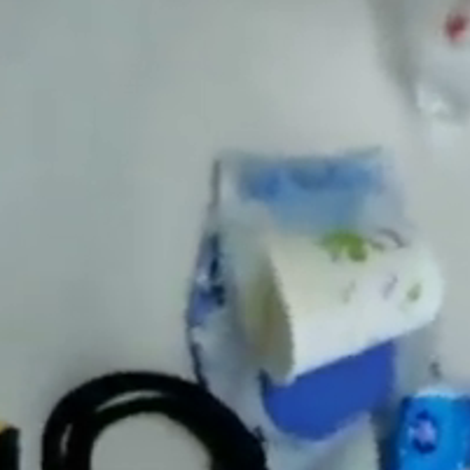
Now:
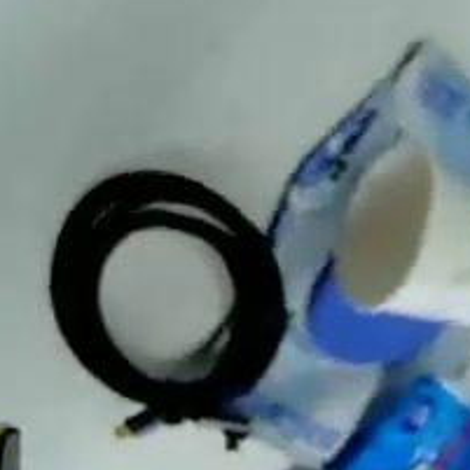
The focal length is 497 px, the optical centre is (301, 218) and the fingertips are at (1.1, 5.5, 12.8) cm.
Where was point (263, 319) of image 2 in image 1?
[241, 449]
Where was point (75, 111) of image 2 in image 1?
[0, 370]
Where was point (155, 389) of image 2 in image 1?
out of view
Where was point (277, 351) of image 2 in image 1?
[262, 461]
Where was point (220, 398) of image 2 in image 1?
out of view
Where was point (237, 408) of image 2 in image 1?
out of view
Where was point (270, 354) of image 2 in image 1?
[258, 467]
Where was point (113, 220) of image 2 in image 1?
[76, 439]
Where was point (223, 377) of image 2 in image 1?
out of view
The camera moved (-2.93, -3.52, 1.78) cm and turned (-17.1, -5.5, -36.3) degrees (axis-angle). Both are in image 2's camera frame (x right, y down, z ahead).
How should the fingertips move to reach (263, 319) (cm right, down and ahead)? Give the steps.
Same point in image 1: (241, 449)
Lens distortion: too large to triangulate
Estimated depth ≈ 21.1 cm
Right of the camera = (x − centre x) × depth / focal length = (263 − 301) × 21.1 / 497 = -1.6 cm
Down from the camera = (y − centre y) × depth / focal length = (319 − 218) × 21.1 / 497 = 4.3 cm
Offset = (right, down, depth) − fingertips = (-1.6, 4.3, 21.1) − (1.1, 5.5, 12.8) = (-2.7, -1.2, 8.3) cm
Between the fingers? no
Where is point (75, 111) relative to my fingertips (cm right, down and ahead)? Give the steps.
Same point in image 1: (0, 370)
Lens distortion: significant, but it mostly cancels in the depth
With the camera's turn undone = (0, 370) rotated by (17.1, 5.5, 36.3) degrees = (72, 41)
Parallax in y = 41 − 111 = -70 px
Pixels from centre = 41 − 218 = -177 px
Depth = (focal length × move down − pixels from centre × move ahead) / parallax = (497 × (-3.52) − (-177) × 1.78) / (-70) = (-1749.44 − (-315.06)) / (-70) = -1434.38 / (-70) = 20.5 cm
Right of the camera ≈ -10.2 cm
Down from the camera ≈ -4.9 cm
Offset = (right, down, depth) − fingertips = (-10.2, -4.9, 20.5) − (1.1, 5.5, 12.8) = (-11.3, -10.4, 7.7) cm
Between the fingers? no
